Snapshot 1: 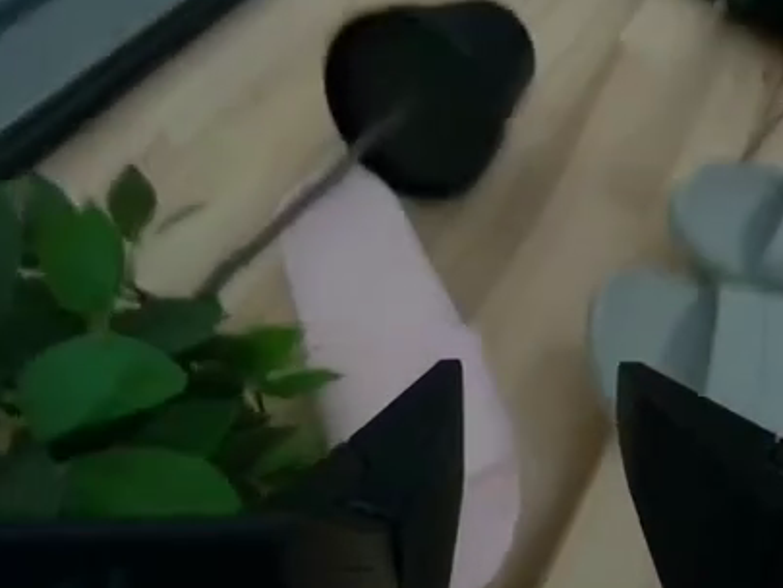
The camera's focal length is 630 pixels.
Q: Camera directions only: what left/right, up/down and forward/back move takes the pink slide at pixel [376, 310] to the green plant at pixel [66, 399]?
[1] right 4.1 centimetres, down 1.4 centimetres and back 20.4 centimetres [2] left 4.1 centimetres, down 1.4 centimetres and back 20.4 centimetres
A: [2] left 4.1 centimetres, down 1.4 centimetres and back 20.4 centimetres
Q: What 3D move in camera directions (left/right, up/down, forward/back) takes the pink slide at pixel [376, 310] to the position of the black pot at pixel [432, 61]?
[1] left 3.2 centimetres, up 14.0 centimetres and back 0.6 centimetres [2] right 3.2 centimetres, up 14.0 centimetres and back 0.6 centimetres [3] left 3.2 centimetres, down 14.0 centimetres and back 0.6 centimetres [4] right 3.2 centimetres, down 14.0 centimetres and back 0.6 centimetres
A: [2] right 3.2 centimetres, up 14.0 centimetres and back 0.6 centimetres
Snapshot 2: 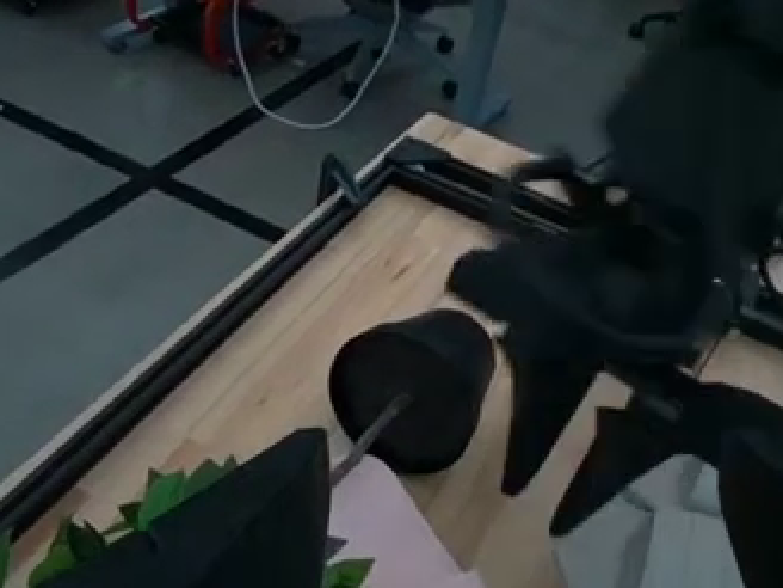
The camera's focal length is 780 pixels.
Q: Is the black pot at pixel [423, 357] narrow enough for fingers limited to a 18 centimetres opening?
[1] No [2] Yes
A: [2] Yes
